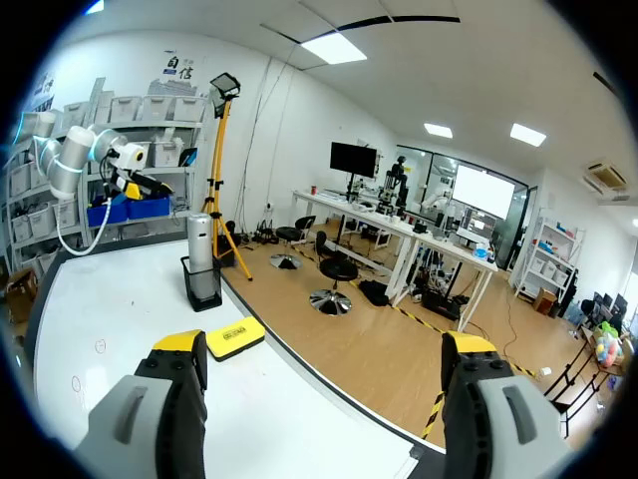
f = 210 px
[request] How far into the scene is the probe at (200, 239), counting from the camera in metres?
[reply] Approx. 0.35 metres
[request] What depth would a depth sensor at the camera report for point (273, 229) in metres?
[reply] Approx. 3.16 metres
[request] Find the depth of the eraser at (236, 338). Give it in metres.
[reply] Approx. 0.31 metres
[request] Point (232, 116) and point (274, 210): which of them is farther from the lens?
[reply] Point (274, 210)
[request] Which is the closer of the two, point (488, 160) or point (220, 159)?
[reply] Point (220, 159)
[request] Out of point (228, 148) and point (315, 331), which is closer in?
[reply] Point (315, 331)
[request] Kindly provide the distance between the eraser at (236, 338) and point (315, 331). Give it in metres.
[reply] Approx. 1.23 metres
